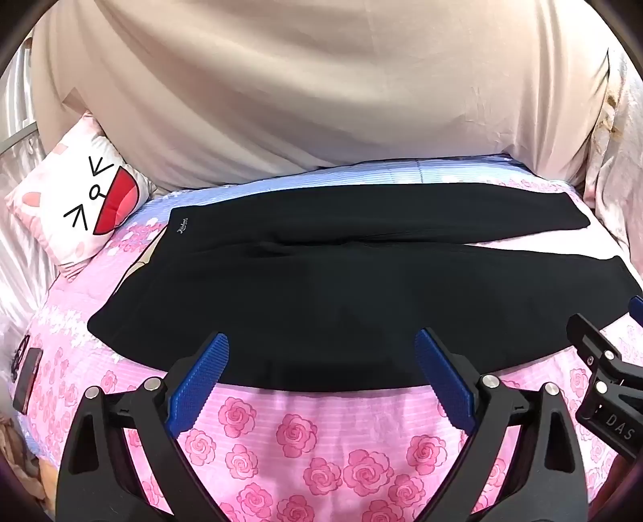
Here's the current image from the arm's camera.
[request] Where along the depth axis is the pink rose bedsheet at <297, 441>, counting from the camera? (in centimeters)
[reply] About 15.6 centimeters from the camera.
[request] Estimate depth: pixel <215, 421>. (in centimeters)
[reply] Roughly 17.0 centimeters.
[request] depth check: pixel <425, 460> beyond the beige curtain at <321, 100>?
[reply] no
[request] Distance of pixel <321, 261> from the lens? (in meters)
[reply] Roughly 0.298 meters from the viewpoint.
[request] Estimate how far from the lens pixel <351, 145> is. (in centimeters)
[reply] Maybe 44.2 centimeters.
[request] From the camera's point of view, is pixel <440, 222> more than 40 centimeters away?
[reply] no
